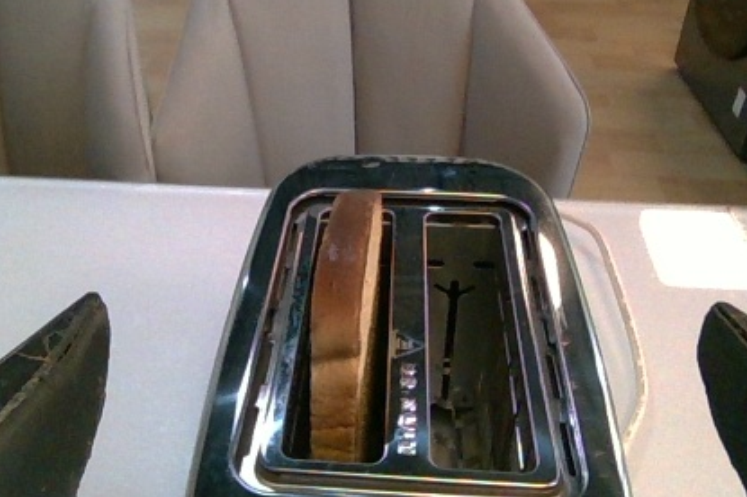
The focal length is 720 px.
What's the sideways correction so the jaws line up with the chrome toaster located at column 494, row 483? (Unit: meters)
0.042 m right
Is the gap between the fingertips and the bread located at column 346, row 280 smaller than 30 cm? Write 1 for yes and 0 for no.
1
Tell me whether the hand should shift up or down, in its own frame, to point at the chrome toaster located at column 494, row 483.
down
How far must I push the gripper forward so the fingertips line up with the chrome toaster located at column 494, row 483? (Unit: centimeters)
7.6 cm
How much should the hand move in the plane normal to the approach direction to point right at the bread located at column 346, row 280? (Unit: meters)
0.007 m left, then 0.107 m down
